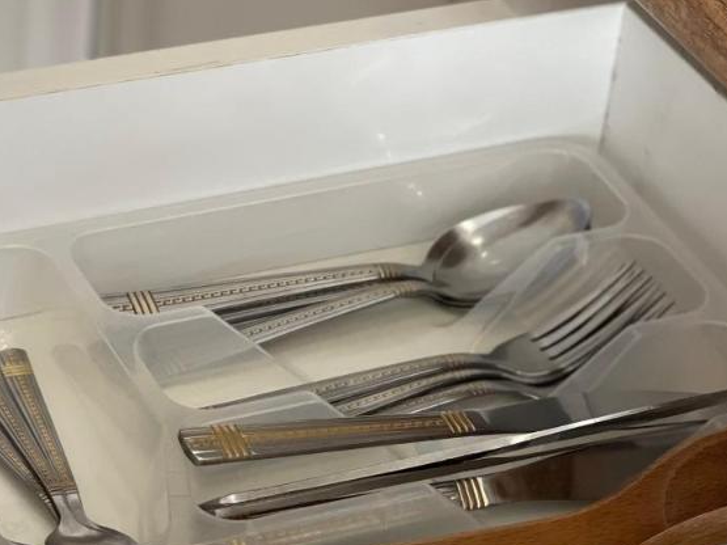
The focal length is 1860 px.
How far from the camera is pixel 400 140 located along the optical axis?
0.83m

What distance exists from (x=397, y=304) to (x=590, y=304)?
0.08m

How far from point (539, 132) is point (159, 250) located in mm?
194

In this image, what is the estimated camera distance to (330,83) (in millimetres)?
797

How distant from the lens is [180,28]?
1396 mm

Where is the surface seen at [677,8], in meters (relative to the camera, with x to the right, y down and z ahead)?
(0.12, -0.10, 0.70)

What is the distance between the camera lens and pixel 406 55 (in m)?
0.81

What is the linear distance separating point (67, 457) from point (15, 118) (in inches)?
5.6

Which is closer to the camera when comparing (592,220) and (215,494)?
(215,494)

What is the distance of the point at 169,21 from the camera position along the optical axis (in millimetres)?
1410

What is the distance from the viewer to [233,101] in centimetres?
78

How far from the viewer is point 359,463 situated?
68cm

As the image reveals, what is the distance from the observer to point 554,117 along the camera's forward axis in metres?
0.86

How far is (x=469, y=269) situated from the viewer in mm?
809

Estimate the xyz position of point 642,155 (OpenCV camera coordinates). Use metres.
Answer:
(0.13, -0.05, 0.85)

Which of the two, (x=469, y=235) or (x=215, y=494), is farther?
(x=469, y=235)

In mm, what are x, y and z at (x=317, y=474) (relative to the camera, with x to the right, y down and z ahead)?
(-17, 73, 673)

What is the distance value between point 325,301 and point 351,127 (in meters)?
0.09

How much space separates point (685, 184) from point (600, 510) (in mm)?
217

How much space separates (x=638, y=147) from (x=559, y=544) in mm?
264
